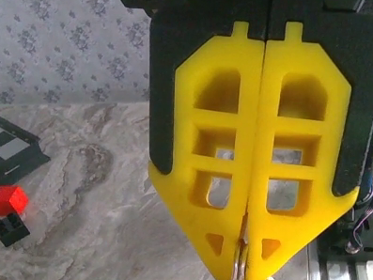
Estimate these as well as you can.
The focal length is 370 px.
Let me know the depth of the surface at x=83, y=239. Answer in centimetres. Answer in a sentence. -> The depth of the surface at x=83, y=239 is 46.1 cm.
Let me know the depth of the surface at x=107, y=251. Answer in centimetres. Answer in a sentence. -> From the viewpoint of this photo, the surface at x=107, y=251 is 43.9 cm away.
Which of the surface at x=234, y=222 and the surface at x=190, y=279 is at the front, depth-wise? Answer in a sentence. -> Comparing the surface at x=234, y=222 and the surface at x=190, y=279, the smaller distance from the camera belongs to the surface at x=234, y=222.
depth from camera for the surface at x=251, y=256
Answer in centimetres. Answer in a sentence. -> The surface at x=251, y=256 is at a depth of 9.0 cm.
